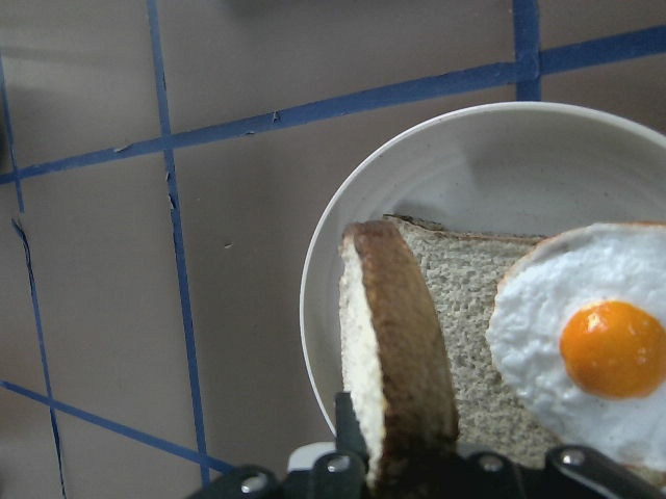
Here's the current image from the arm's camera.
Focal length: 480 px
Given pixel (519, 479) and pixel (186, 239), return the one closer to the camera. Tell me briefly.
Going with pixel (519, 479).
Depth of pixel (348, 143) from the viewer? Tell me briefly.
Approximately 25.5cm.
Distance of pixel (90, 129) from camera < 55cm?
Yes
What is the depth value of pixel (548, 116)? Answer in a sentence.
The camera is 17.3cm from pixel (548, 116).
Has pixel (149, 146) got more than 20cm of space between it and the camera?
Yes
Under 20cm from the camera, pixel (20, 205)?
No
